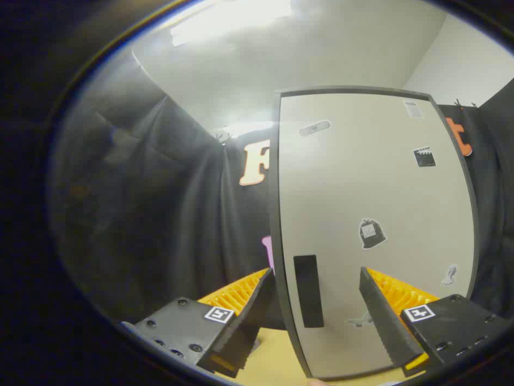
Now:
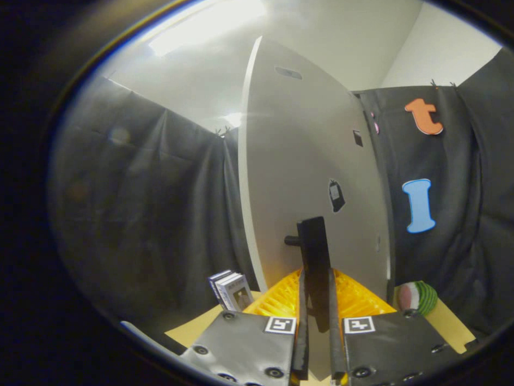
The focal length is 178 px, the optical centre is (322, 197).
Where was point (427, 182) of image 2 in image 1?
hidden
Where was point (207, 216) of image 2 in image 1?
[196, 232]
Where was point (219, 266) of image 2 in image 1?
[207, 289]
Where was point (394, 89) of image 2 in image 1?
hidden
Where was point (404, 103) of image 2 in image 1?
hidden
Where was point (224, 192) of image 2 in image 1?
[218, 207]
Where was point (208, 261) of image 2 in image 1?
[195, 283]
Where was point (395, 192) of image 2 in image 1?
hidden
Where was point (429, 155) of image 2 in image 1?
hidden
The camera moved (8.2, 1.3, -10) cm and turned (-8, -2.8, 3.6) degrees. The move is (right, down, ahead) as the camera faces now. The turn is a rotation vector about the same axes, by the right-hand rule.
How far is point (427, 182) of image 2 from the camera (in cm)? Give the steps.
Same point in image 1: hidden, so can't triangulate
Estimated depth ≈ 68.5 cm
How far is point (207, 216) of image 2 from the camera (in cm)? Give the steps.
Same point in image 1: (196, 232)
Lens distortion: too large to triangulate
Estimated depth ≈ 85.2 cm
